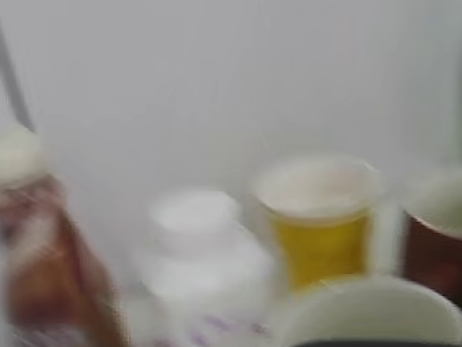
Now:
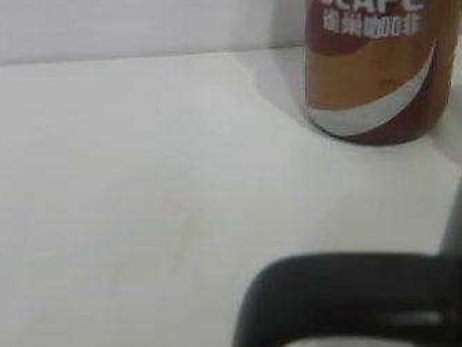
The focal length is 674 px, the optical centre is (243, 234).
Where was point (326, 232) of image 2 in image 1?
out of view
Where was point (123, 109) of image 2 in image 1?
out of view
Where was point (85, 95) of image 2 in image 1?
out of view
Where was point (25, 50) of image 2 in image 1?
out of view
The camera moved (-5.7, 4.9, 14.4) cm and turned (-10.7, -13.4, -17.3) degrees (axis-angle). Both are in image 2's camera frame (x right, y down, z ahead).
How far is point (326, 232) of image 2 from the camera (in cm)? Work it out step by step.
Match in image 1: out of view, so can't triangulate
Depth ~ 21.7 cm
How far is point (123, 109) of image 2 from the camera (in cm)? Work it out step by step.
Match in image 1: out of view, so can't triangulate
Depth ~ 29.1 cm
